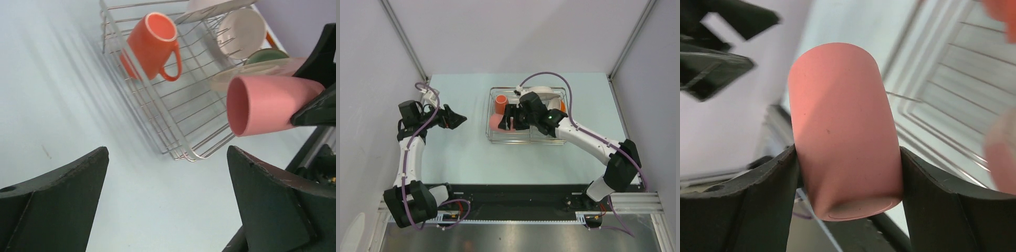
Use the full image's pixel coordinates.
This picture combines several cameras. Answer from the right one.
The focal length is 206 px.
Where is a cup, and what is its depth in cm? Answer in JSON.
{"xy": [842, 131], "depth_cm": 11.1}
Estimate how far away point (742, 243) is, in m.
0.073
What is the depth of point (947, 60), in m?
0.317
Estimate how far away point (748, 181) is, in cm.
8.3
